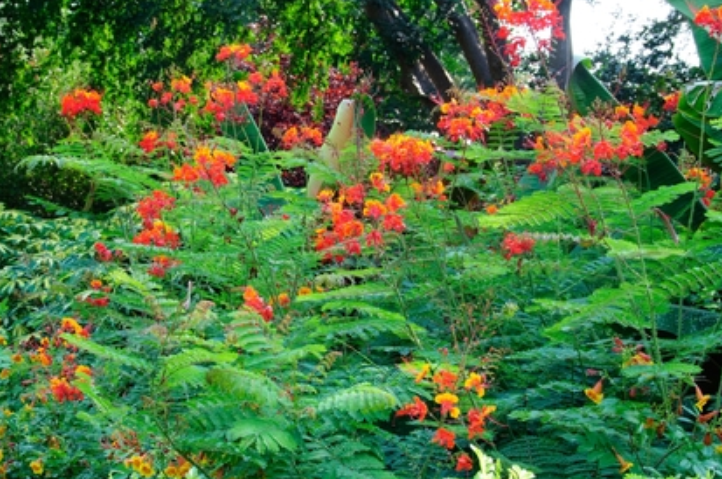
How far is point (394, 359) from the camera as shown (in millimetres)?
3943

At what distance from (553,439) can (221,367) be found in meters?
1.09

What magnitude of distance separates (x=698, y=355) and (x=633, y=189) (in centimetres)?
68

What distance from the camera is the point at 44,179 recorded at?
989cm

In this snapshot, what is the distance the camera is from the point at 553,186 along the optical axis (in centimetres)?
407

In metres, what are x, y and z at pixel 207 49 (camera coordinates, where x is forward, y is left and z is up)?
(9.31, 1.35, 1.66)

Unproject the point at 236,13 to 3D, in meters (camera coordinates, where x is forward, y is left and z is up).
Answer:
(7.75, 0.91, 1.65)

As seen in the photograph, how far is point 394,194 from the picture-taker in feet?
10.9

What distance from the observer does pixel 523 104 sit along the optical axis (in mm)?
3467

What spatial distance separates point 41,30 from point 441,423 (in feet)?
24.6

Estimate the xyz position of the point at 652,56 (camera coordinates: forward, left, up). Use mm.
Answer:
(12201, -3292, 2061)

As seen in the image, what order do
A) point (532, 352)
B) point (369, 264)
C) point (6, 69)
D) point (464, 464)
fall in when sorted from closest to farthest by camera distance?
point (464, 464)
point (532, 352)
point (369, 264)
point (6, 69)

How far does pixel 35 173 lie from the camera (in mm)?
9769

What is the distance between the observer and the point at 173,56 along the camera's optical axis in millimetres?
8893

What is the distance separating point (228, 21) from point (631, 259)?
5.28 metres

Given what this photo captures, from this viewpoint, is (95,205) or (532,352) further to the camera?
(95,205)

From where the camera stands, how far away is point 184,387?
9.30 ft

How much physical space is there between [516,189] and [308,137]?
88cm

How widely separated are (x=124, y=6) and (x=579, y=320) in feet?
22.8

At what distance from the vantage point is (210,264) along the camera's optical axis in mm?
3650

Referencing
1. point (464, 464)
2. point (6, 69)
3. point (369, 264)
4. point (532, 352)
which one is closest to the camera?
point (464, 464)

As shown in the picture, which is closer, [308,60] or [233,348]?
[233,348]

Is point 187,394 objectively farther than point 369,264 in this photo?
No
